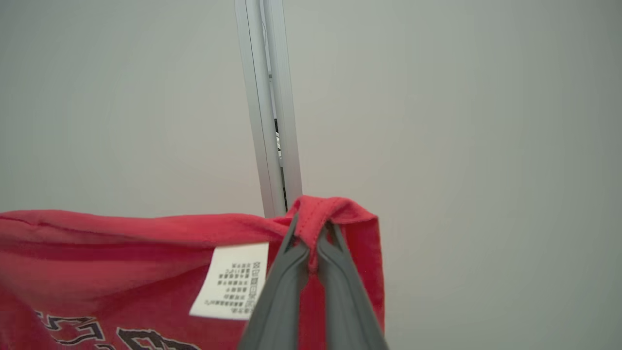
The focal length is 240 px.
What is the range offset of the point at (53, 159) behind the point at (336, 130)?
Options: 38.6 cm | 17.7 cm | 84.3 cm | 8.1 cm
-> 8.1 cm
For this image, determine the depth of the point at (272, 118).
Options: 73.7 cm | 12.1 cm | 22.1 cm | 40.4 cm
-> 40.4 cm
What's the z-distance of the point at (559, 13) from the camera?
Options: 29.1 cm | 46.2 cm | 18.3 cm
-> 29.1 cm
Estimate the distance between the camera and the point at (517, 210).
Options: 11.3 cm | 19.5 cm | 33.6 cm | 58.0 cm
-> 33.6 cm
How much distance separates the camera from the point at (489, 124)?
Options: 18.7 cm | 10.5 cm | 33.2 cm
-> 33.2 cm
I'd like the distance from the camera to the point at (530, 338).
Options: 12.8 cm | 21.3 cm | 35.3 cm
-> 35.3 cm
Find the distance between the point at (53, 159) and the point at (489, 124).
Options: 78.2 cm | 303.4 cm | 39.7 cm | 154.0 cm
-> 78.2 cm
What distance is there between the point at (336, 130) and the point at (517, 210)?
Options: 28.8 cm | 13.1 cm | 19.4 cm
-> 28.8 cm
